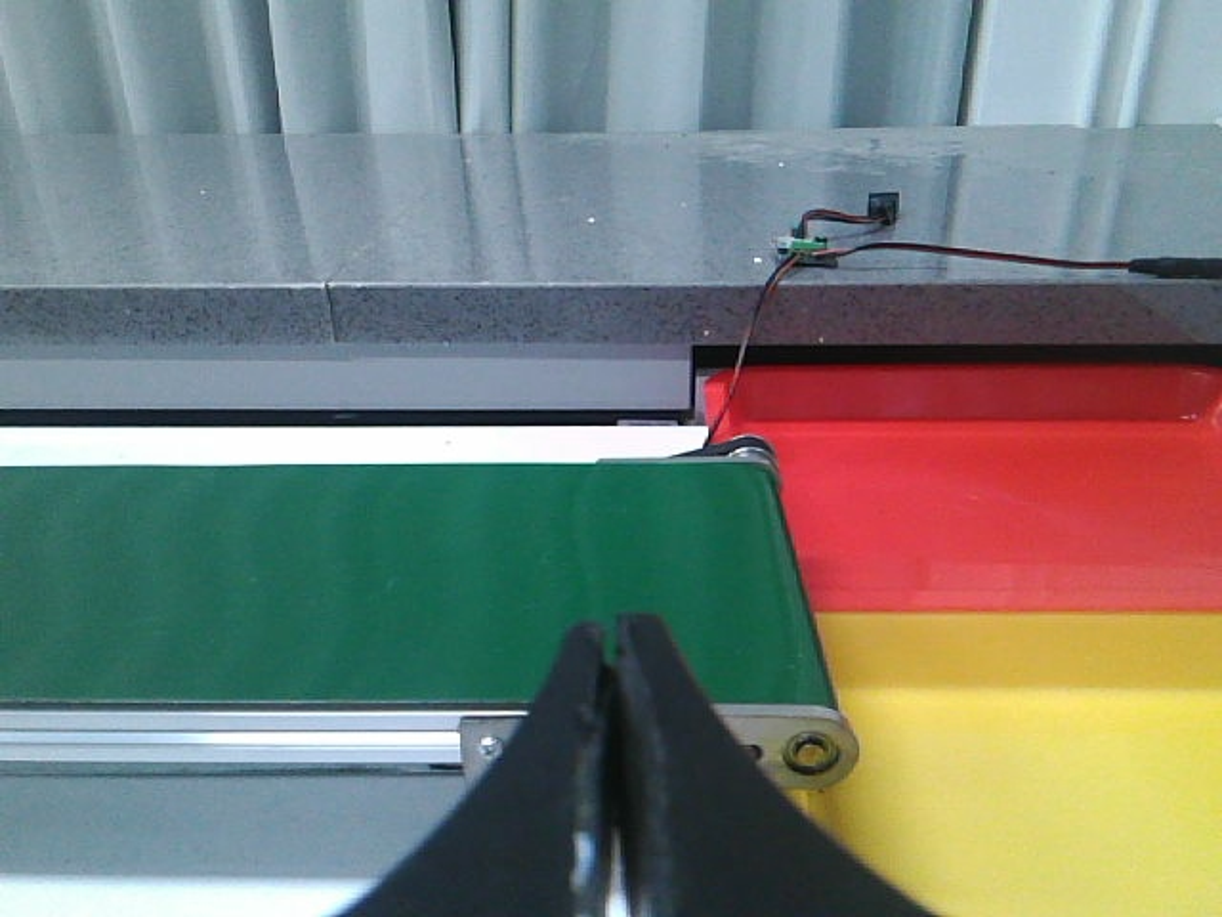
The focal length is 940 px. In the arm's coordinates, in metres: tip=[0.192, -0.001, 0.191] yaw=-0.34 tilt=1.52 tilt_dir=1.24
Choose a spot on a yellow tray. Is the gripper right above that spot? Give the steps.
Yellow tray: pixel (1032, 763)
Going straight down, the gripper lands: below the image
Offset right in the image ≈ 0.138 m
Offset up in the image ≈ 0.170 m
Image right, in the arm's axes = (cos(yaw), sin(yaw)) = (cos(-0.34), sin(-0.34)) = (0.943, -0.333)
Image up, in the arm's axes = (-sin(yaw), cos(yaw)) = (0.333, 0.943)
Move = offset right × image right + offset up × image up = 0.138 × (0.943, -0.333) + 0.170 × (0.333, 0.943) = (0.187, 0.114) m
Target = tip + move = (0.192, -0.001) + (0.187, 0.114) = (0.379, 0.113) m
Distance to move = √(0.187² + 0.114²) = 0.219 m
Lined up (within 0.02 m)? 0.219 ≥ 0.02, so no
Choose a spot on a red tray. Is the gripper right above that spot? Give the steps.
Red tray: pixel (995, 490)
Going straight down, the gripper lands: below the image
Offset right in the image ≈ 0.197 m
Offset up in the image ≈ 0.368 m
Image right, in the arm's axes = (cos(yaw), sin(yaw)) = (cos(-0.34), sin(-0.34)) = (0.943, -0.333)
Image up, in the arm's axes = (-sin(yaw), cos(yaw)) = (0.333, 0.943)
Move = offset right × image right + offset up × image up = 0.197 × (0.943, -0.333) + 0.368 × (0.333, 0.943) = (0.308, 0.281) m
Target = tip + move = (0.192, -0.001) + (0.308, 0.281) = (0.500, 0.280) m
Distance to move = √(0.308² + 0.281²) = 0.417 m
Lined up (within 0.02 m)? 0.417 ≥ 0.02, so no
